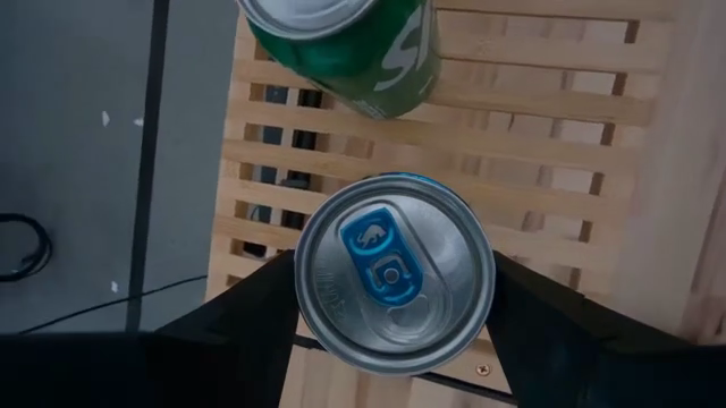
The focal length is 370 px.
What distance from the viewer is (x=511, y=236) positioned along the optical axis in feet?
0.699

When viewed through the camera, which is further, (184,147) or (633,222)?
(184,147)

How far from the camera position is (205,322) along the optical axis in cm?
6.2

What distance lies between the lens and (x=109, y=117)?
149.3 centimetres

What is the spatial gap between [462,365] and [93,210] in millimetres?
1804

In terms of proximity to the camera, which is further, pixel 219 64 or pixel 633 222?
pixel 219 64

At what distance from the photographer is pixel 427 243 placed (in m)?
0.097

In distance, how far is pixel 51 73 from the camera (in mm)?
1544

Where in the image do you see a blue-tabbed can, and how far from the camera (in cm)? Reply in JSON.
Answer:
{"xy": [394, 272], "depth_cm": 9.6}

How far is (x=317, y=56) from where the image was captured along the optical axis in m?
0.113

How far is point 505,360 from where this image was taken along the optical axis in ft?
0.295

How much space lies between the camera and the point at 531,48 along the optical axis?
7.92 inches

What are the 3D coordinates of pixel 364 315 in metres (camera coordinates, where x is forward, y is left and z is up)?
(0.096, 0.000, -0.028)

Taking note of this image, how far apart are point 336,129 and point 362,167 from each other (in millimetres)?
29

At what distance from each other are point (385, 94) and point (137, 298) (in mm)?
1746

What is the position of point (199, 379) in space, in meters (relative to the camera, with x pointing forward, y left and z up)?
(0.047, 0.021, -0.022)

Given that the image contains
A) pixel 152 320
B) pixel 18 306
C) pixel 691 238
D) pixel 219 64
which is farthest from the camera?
pixel 18 306

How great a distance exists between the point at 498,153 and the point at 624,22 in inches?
3.61
